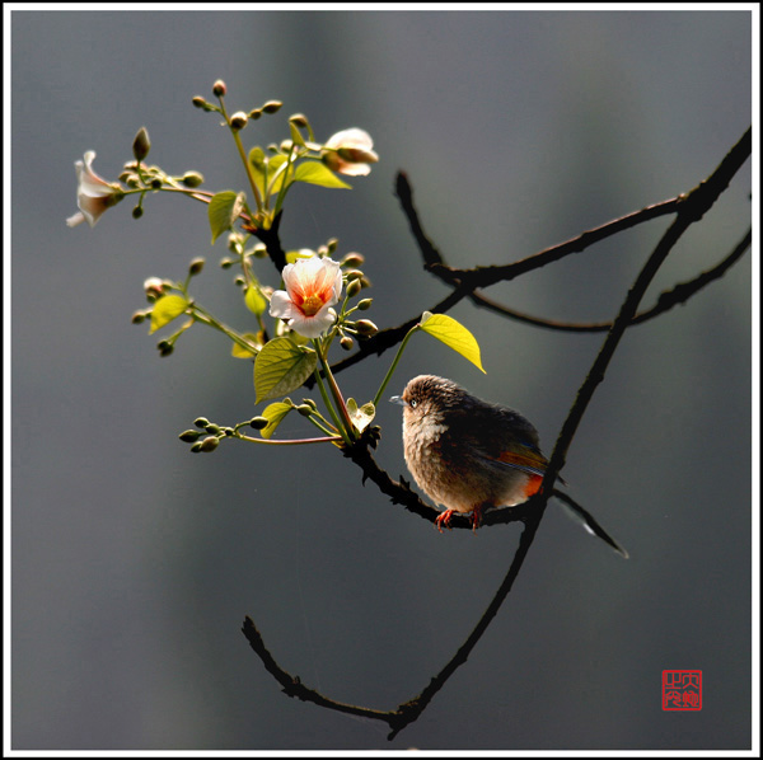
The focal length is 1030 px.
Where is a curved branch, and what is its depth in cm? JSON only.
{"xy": [553, 467], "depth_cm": 66.7}
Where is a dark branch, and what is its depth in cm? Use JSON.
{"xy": [642, 317], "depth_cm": 84.3}
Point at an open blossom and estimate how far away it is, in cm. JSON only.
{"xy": [308, 295], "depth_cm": 64.9}
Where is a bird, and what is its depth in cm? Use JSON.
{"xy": [473, 451], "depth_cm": 80.7}
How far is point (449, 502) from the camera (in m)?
0.807
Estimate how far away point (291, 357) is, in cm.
65.7
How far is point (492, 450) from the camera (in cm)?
81.1
